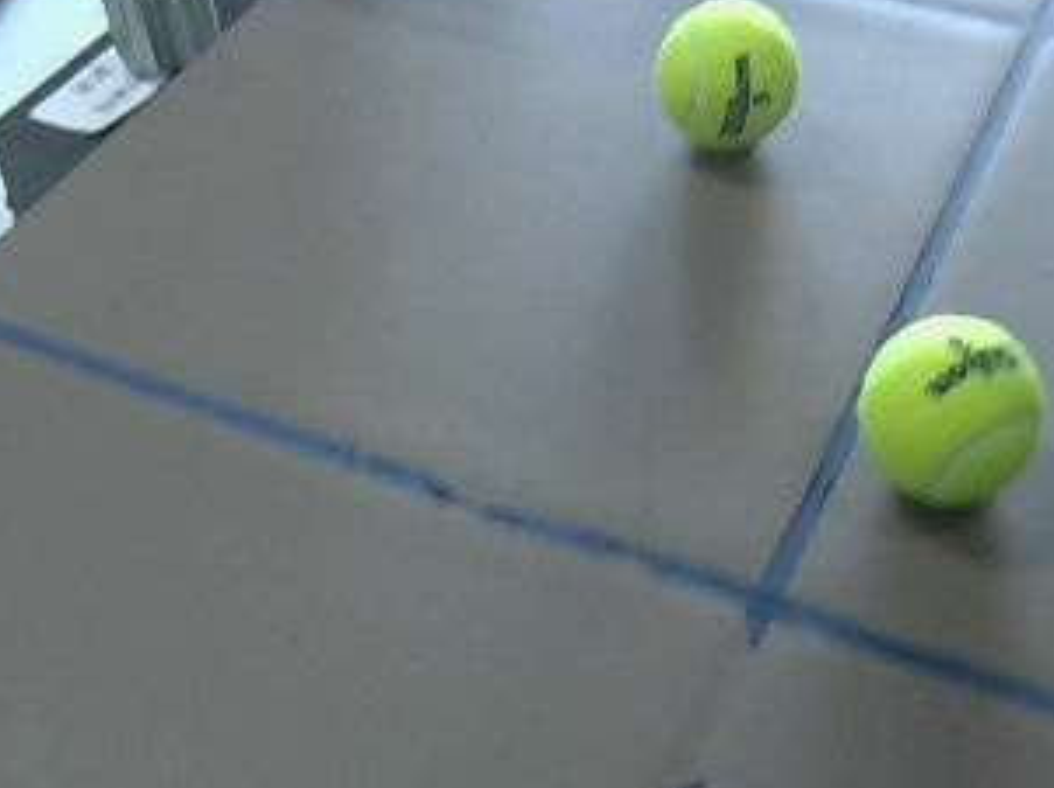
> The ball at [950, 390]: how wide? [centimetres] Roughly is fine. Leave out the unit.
7
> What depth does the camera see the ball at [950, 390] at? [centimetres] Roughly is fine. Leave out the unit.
58
